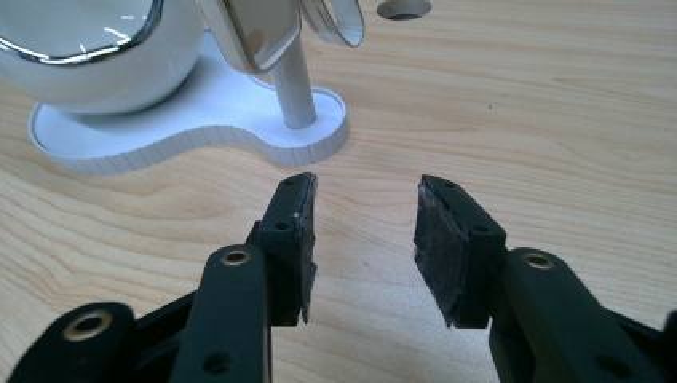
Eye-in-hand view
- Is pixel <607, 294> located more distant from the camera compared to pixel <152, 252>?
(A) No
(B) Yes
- A
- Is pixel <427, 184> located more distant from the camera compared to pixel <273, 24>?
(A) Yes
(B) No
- B
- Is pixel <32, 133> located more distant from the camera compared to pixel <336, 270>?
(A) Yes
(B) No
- A
